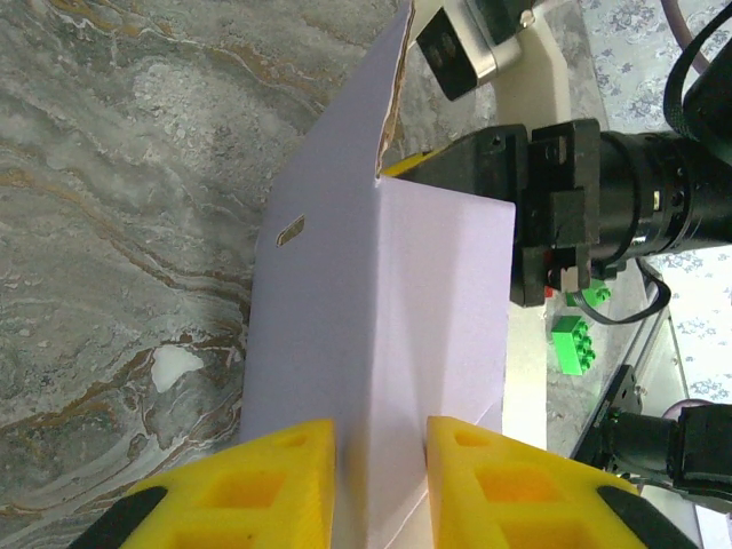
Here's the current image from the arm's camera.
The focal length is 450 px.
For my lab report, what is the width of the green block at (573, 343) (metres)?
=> Approximately 0.034 metres.
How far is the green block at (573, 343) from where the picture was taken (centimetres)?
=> Approximately 41.8 centimetres.
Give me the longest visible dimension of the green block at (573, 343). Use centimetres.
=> Approximately 5.7 centimetres.
